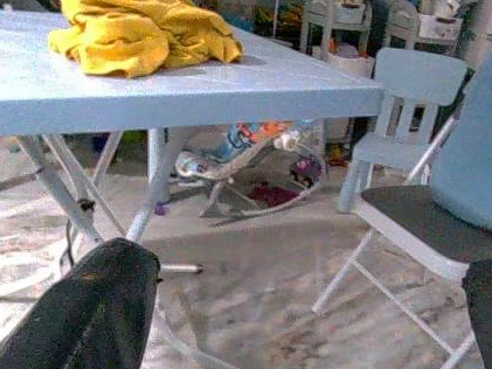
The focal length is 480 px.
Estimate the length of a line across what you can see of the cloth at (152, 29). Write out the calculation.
Real span ≈ 22.9 cm
Opposite edges: (72, 24), (233, 35)
Span in pixels = sqrt((233 - 72)^2 + (35 - 24)^2) = 161 px
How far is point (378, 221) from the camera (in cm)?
107.8
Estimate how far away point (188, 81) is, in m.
0.607
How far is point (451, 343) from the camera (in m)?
1.304
